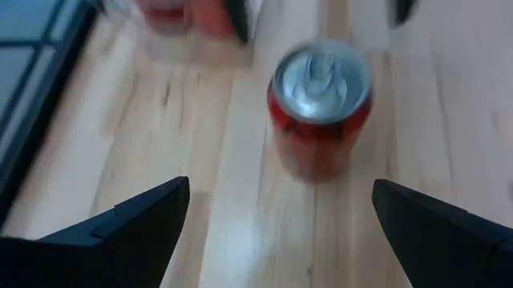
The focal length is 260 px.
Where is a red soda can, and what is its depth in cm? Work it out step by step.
Pixel: (319, 92)
Opposite edges: (269, 87), (361, 127)
Apparent size = √((361 - 269)² + (127 - 87)²) = 100 px
Physical size ≈ 5.8 cm
Depth = focal length · physical size / apparent size = 260 · 5.8 / 100 = 15.1 cm
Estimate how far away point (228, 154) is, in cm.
27.1
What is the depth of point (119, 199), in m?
0.269
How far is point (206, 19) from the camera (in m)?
0.292
